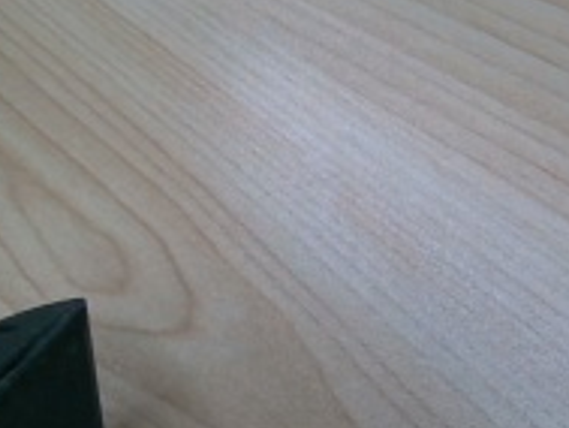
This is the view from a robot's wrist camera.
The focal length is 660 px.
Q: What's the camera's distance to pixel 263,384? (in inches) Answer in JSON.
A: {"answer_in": 3.9}
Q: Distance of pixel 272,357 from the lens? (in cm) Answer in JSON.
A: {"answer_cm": 10.1}
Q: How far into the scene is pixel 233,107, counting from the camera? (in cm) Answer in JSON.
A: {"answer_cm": 12.8}
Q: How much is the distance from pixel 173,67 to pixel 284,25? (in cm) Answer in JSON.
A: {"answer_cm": 2.4}
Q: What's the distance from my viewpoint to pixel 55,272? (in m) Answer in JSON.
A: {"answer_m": 0.113}
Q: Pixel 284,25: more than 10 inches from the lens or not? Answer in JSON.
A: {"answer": false}
